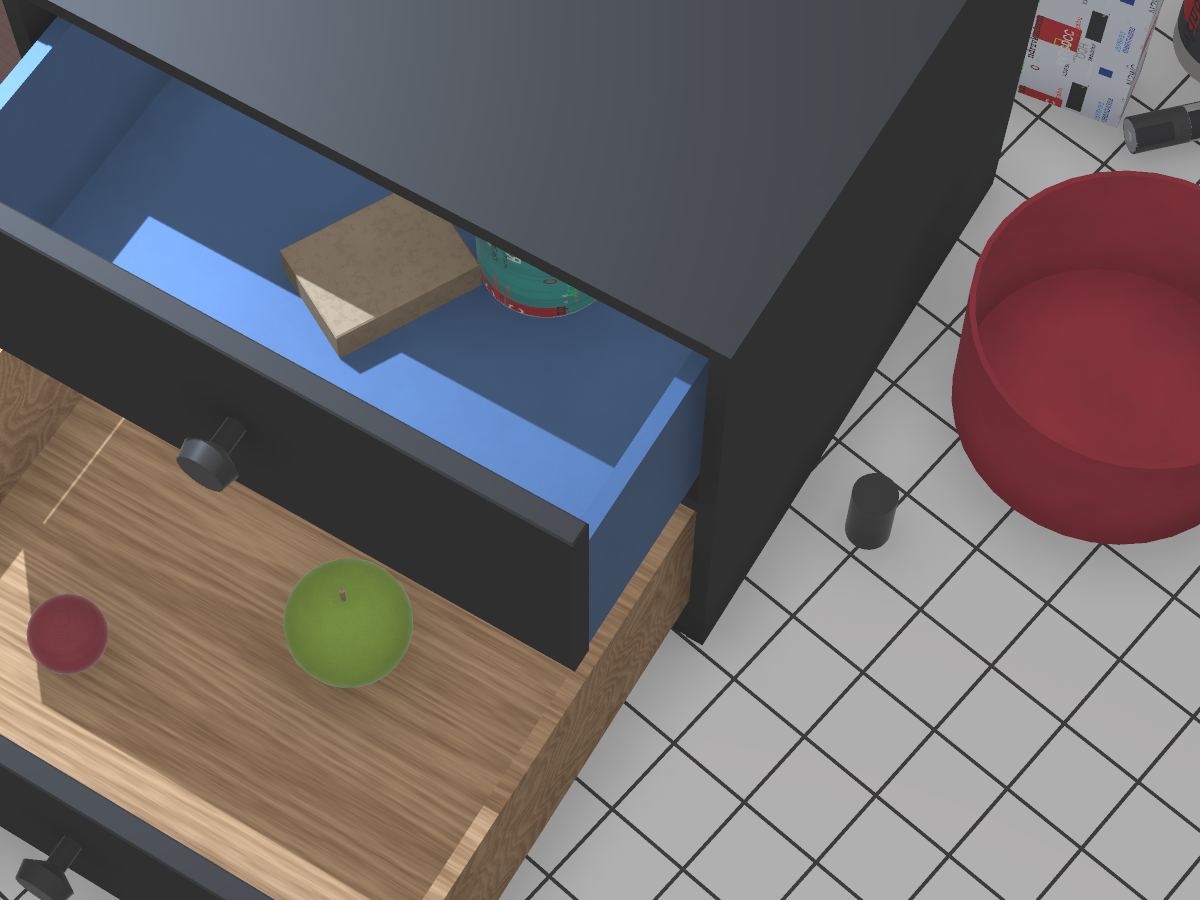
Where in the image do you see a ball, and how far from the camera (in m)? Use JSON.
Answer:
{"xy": [67, 634], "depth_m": 1.321}

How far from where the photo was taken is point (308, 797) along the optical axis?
1.324 metres

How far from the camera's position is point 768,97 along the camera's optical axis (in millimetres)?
1155

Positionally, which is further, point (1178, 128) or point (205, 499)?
point (1178, 128)

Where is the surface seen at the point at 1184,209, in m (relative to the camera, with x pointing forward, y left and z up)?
(1.402, -0.302, 0.124)

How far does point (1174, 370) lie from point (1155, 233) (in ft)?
0.242

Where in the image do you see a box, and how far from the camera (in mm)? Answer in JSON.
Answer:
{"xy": [379, 271], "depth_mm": 1260}

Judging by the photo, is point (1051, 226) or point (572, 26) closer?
point (572, 26)

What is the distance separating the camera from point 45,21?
122.4cm

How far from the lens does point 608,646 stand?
49.06 inches

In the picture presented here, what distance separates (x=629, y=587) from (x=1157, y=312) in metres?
0.375

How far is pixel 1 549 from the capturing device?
138.2 cm

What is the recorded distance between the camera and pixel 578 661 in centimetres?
119.2

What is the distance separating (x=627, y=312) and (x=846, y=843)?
1.132 feet

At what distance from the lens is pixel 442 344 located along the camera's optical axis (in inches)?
49.87

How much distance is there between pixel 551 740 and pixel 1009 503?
12.20 inches

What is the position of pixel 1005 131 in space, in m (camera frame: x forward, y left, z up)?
(1.447, -0.216, 0.170)

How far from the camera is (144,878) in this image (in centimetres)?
122.2

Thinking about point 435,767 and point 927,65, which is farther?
point 435,767
